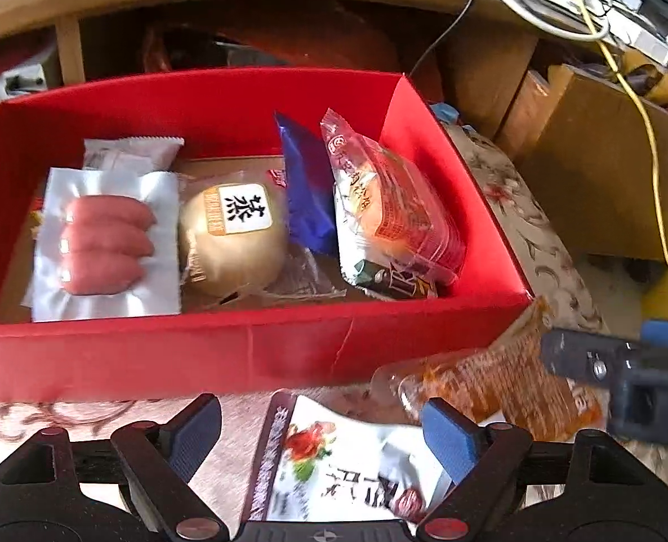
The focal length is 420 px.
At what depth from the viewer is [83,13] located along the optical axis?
0.21 metres

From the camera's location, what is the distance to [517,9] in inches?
10.60

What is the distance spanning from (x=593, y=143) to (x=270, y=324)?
38.1 centimetres

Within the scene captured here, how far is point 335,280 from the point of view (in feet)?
0.66

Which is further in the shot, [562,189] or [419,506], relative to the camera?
[562,189]

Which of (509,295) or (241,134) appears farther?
(241,134)

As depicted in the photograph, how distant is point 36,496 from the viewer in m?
0.05

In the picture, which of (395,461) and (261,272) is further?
(261,272)

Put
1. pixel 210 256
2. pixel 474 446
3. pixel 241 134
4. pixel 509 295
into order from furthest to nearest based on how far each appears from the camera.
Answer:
pixel 241 134 → pixel 210 256 → pixel 509 295 → pixel 474 446

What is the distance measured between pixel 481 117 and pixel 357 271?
0.35m

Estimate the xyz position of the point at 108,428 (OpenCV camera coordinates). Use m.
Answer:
(-0.103, 0.070, 0.162)

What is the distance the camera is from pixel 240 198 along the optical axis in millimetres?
203

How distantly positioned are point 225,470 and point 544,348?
143 mm

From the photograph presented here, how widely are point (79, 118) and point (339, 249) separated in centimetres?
19.6

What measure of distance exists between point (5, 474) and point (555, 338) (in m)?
0.18

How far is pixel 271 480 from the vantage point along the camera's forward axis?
162 mm

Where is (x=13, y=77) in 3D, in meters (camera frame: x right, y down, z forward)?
(-0.252, -0.163, 0.237)

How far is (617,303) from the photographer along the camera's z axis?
0.64 metres

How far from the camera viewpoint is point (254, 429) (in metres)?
0.18

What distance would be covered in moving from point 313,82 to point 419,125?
0.244ft

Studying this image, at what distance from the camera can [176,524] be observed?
5.7 centimetres

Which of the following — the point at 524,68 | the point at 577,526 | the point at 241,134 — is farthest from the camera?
the point at 524,68

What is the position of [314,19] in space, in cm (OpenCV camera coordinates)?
(-1.7, -24.4, 35.4)
